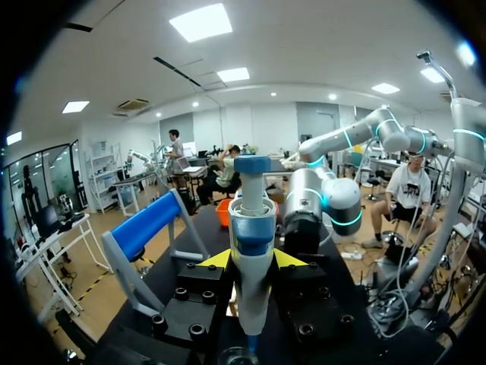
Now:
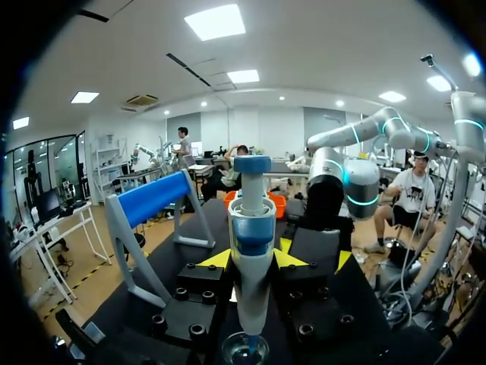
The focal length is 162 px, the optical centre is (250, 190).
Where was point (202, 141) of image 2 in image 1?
[195, 141]
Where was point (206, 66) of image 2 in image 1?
[195, 67]
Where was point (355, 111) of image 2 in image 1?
[348, 104]
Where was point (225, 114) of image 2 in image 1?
[217, 113]
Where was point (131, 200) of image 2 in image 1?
[125, 232]
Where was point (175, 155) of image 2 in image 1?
[169, 158]
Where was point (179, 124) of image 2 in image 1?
[171, 125]
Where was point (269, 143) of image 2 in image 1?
[263, 139]
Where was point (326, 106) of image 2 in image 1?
[319, 100]
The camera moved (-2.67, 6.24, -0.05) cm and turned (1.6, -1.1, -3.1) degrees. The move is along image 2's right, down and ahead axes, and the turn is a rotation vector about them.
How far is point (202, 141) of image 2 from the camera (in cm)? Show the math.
In image 1: (195, 141)
Lens distortion: small
With the camera's turn undone = (195, 141) rotated by (-1.6, 1.1, 3.1) degrees = (201, 143)
Parallax in y = 143 - 141 = 2 px, too small to triangulate
Depth ~ 564.0 cm
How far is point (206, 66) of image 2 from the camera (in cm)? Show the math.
In image 1: (195, 67)
Lens distortion: too large to triangulate
Depth ~ 217.7 cm
